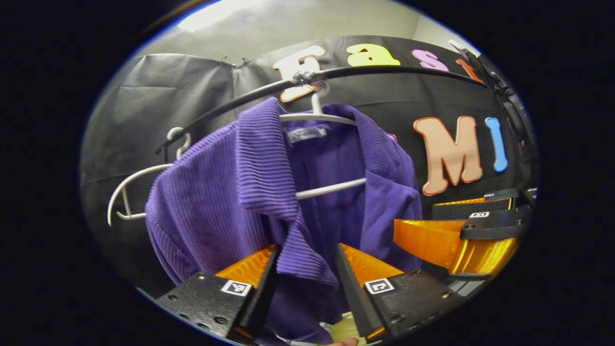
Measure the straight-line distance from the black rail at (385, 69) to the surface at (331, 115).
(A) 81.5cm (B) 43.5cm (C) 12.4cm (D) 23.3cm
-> C
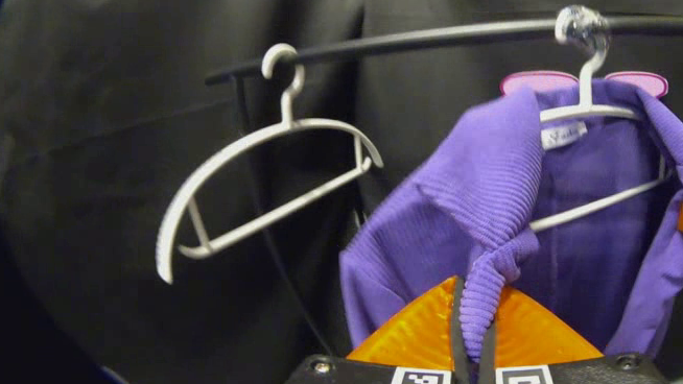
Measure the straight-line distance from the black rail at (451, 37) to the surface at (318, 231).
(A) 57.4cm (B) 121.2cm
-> A
